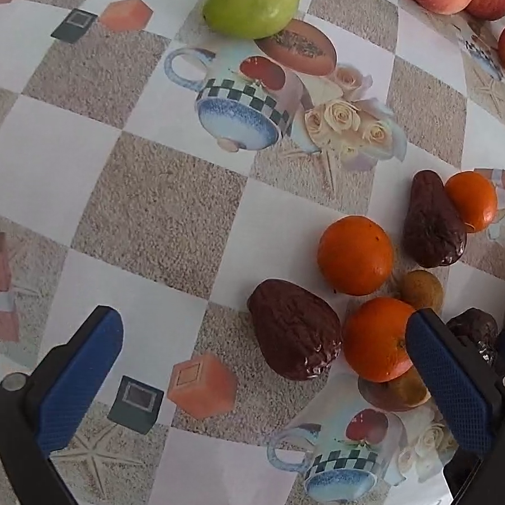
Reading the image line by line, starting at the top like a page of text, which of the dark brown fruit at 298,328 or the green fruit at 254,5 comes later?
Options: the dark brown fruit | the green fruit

the dark brown fruit

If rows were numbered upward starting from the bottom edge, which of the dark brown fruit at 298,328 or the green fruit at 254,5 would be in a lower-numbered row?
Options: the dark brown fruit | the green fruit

the dark brown fruit

